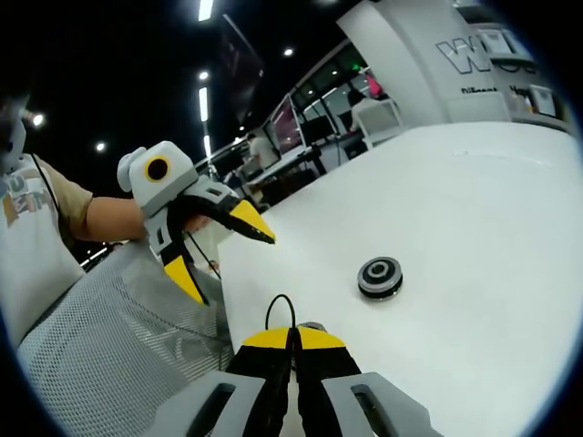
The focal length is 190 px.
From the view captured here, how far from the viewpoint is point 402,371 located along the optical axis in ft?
0.290

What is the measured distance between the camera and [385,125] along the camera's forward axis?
1.480 metres

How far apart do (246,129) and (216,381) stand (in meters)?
5.340

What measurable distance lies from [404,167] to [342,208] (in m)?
0.205

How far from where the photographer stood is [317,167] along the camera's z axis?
2.711 feet

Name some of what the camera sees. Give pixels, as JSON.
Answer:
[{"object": "wheel", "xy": [313, 326]}]

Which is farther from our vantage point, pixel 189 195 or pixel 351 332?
pixel 189 195

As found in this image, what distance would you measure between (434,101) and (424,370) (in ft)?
7.895

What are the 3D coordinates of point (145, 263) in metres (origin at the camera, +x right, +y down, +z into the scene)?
(-0.240, 0.054, 0.241)

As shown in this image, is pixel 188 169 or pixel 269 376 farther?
pixel 188 169

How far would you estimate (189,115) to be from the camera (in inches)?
100.48

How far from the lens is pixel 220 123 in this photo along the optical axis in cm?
354.4

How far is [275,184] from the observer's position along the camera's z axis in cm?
319.7

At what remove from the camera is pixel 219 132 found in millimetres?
3871

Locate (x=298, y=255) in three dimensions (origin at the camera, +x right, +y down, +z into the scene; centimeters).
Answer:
(0.6, 3.8, 29.2)

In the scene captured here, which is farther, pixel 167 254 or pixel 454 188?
pixel 454 188

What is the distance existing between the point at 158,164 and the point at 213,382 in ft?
0.640

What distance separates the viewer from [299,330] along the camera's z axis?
0.100 meters
